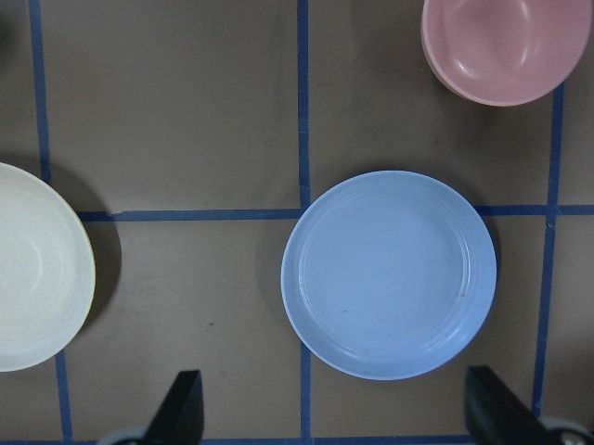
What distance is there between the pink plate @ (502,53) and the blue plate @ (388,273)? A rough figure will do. 23 centimetres
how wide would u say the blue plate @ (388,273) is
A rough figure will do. 20 centimetres
